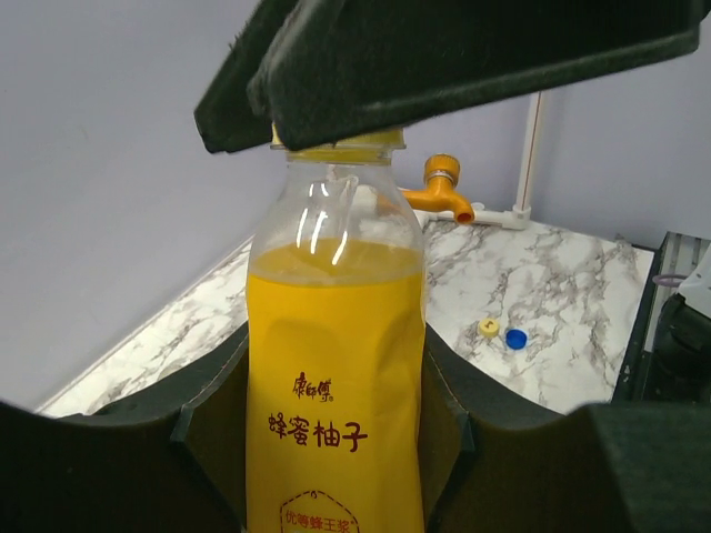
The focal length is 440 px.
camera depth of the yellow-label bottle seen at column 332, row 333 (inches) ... 3.6
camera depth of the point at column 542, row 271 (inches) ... 30.2
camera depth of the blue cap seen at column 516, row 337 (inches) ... 25.9
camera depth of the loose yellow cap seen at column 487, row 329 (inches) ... 26.6
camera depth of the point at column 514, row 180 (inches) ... 34.5
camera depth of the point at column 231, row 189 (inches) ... 34.3
